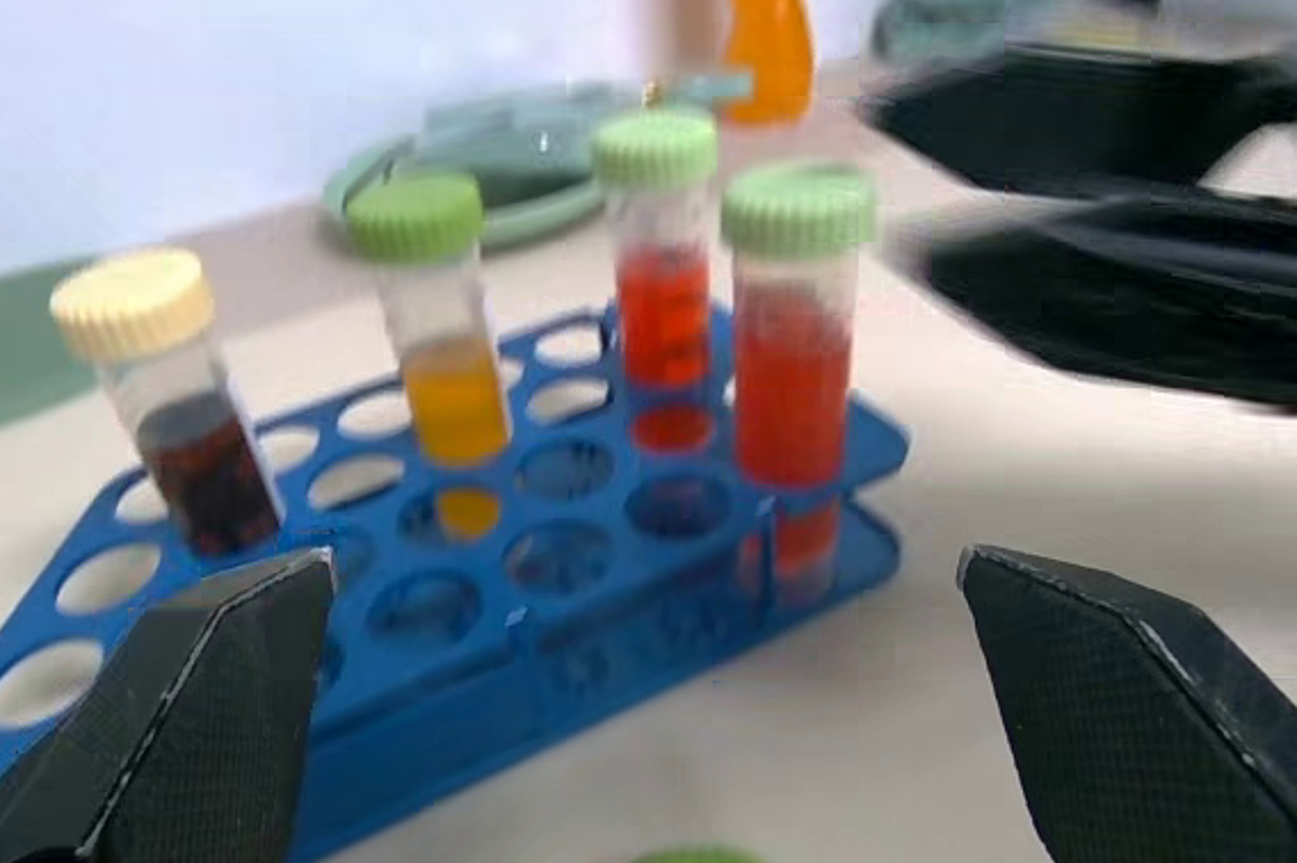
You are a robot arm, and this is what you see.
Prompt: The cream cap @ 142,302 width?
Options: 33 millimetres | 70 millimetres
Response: 33 millimetres

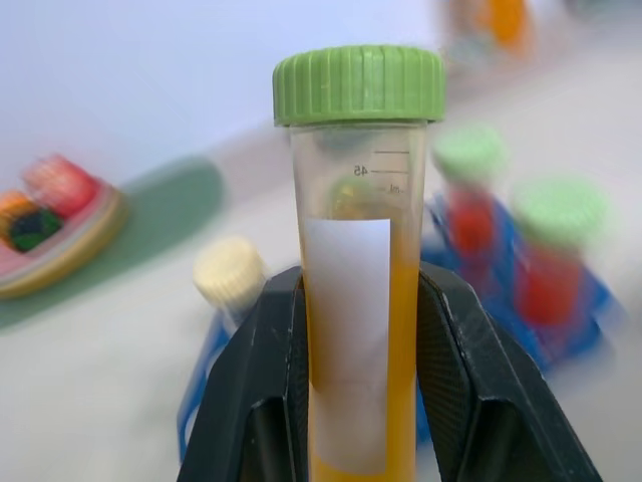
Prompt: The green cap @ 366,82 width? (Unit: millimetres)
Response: 12 millimetres

